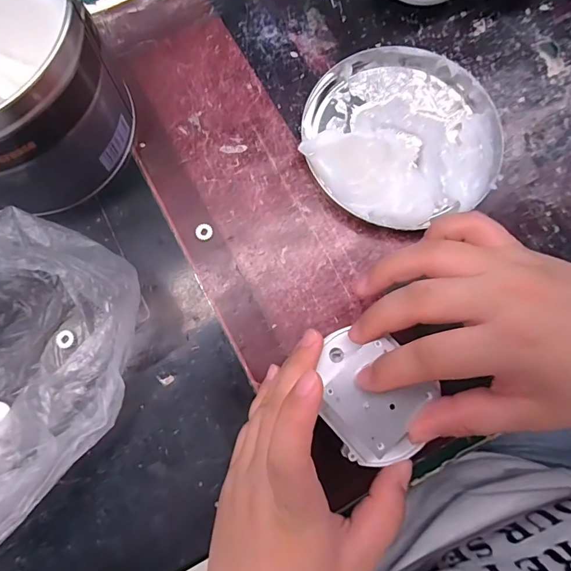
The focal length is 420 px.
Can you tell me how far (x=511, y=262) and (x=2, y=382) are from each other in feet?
0.919

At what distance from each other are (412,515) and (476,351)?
233 mm

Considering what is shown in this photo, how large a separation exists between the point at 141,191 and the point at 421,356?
0.196m

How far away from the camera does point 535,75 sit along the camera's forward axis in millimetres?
301

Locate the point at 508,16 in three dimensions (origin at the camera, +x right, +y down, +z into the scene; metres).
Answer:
(0.164, -0.201, 0.309)

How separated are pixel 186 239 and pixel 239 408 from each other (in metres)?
0.109

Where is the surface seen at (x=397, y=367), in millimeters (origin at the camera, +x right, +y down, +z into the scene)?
(49, 36, 194)

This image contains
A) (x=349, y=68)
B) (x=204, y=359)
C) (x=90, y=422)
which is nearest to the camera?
(x=90, y=422)

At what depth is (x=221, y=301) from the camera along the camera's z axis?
0.844 ft

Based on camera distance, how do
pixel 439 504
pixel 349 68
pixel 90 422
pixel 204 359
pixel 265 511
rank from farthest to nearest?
pixel 439 504, pixel 349 68, pixel 204 359, pixel 90 422, pixel 265 511

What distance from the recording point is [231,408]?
250 millimetres

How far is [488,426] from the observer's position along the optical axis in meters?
0.199

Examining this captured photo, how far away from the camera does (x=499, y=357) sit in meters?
0.178

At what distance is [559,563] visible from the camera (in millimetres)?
230

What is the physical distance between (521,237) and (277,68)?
0.201 metres

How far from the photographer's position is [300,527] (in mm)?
190

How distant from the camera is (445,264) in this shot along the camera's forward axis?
7.79 inches

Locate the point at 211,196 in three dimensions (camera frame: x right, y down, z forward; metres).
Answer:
(-0.049, -0.059, 0.268)

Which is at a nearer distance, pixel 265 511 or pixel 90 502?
pixel 265 511

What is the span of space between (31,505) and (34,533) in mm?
43

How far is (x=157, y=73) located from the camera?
280 millimetres

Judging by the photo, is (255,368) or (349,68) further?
(349,68)
